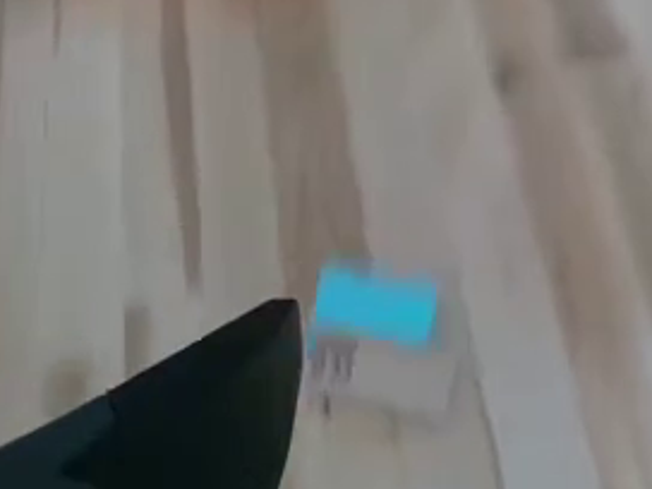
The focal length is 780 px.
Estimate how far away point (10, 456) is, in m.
0.064
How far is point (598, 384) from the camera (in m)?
0.379
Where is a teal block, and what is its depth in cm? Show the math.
Location: (377, 310)
Edges: (318, 300), (437, 313)
Span in the image = √((437 - 318)² + (313 - 300)²) = 120 px
Actual span ≈ 6.1 cm
Distance = focal length · actual span / span in the image = 780 · 6.1 / 120 = 39.6 cm
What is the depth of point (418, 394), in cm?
37.6
